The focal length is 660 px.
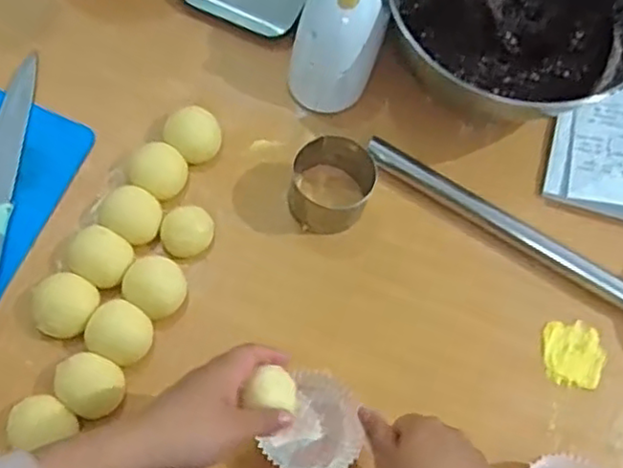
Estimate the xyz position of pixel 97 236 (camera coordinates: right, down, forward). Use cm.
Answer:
(-20.1, 0.3, 60.6)

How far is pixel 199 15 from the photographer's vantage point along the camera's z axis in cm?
78.1

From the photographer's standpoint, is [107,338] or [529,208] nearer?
[107,338]

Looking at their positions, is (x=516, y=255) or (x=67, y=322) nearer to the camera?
(x=67, y=322)

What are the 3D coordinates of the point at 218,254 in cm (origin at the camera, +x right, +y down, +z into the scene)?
(-9.2, 2.0, 64.8)

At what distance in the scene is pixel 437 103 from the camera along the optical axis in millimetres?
771

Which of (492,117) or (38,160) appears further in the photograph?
(492,117)

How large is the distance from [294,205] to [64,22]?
0.337 metres

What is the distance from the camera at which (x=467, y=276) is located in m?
0.670

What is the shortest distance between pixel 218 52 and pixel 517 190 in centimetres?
35.5

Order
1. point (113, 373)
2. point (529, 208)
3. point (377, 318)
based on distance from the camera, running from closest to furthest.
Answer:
point (113, 373) < point (377, 318) < point (529, 208)

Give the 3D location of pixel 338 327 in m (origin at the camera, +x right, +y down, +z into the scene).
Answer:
(0.024, 0.091, 0.638)

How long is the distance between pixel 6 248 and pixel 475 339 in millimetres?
453

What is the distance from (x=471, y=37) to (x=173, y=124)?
33.3cm

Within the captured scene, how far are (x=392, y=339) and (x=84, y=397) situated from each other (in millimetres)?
290

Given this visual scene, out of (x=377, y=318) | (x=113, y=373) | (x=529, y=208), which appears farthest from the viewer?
(x=529, y=208)

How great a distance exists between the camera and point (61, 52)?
0.727m

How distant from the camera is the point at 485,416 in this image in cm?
59.5

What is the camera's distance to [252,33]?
769 mm

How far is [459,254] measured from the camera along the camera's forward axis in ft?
2.237

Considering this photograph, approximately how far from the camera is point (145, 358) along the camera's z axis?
0.588 m

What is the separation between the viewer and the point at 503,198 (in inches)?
28.93

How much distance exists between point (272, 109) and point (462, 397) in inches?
13.92
